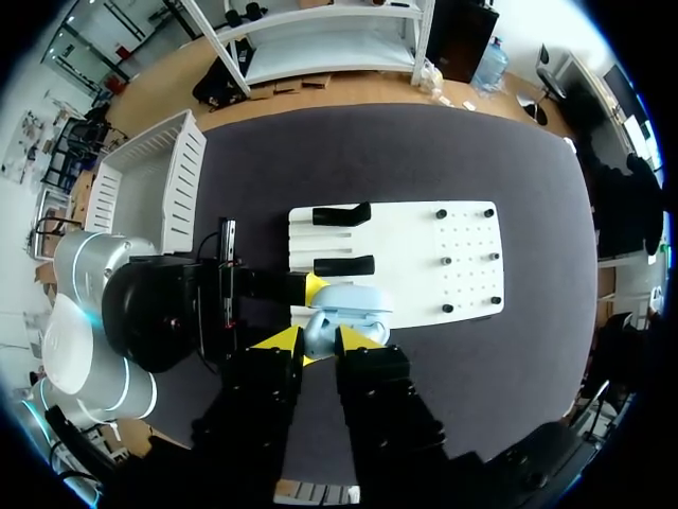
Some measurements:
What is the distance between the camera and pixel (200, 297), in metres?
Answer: 0.148 m.
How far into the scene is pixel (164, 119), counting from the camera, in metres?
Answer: 1.400 m.
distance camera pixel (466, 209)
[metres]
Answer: 0.262 m.
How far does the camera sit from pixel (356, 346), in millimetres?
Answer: 89 mm.
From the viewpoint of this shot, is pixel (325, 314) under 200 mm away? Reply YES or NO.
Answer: YES.
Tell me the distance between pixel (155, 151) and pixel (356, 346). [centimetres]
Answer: 51.3 cm.
